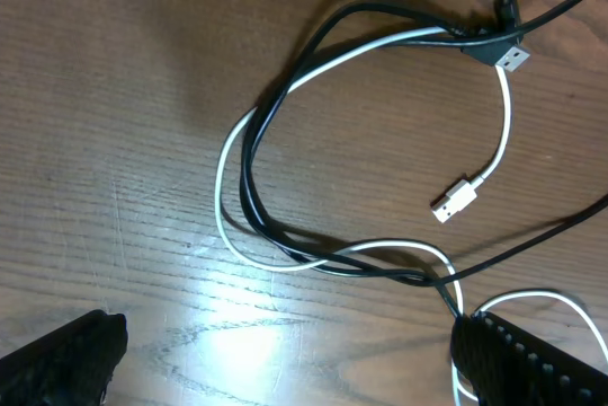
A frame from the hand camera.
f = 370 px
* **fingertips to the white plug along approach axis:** 0.13 metres
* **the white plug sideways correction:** Right by 0.10 metres
